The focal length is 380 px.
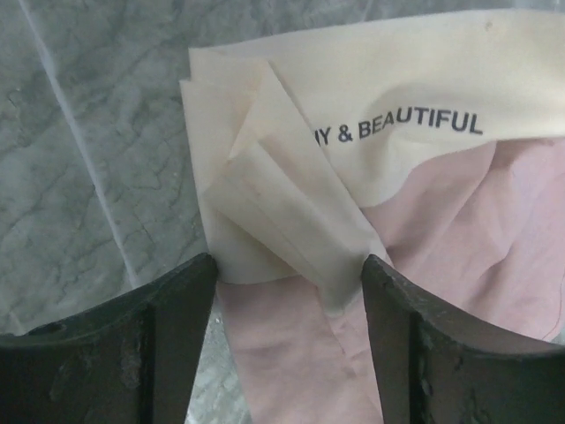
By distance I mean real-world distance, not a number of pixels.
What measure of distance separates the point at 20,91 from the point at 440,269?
0.185 metres

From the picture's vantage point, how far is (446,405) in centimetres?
6.1

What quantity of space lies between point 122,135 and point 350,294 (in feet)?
0.339

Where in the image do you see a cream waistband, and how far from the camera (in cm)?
[457, 79], 13.1 cm

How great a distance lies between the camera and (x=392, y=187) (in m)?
0.152

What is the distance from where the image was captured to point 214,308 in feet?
0.519

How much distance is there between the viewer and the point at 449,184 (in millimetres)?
163

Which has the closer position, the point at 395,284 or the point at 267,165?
the point at 395,284

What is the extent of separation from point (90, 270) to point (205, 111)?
0.234ft

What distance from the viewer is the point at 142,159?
14.0cm

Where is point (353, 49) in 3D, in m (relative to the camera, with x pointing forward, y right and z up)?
(0.140, 0.026, 0.060)

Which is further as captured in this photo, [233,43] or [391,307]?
[233,43]

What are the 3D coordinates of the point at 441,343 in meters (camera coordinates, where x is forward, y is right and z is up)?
(0.064, 0.028, -0.023)

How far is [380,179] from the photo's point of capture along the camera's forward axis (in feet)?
0.491

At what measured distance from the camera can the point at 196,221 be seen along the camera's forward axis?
0.150 metres

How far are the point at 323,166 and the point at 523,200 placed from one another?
0.369ft

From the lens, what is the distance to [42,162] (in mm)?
131

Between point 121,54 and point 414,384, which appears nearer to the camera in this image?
point 414,384
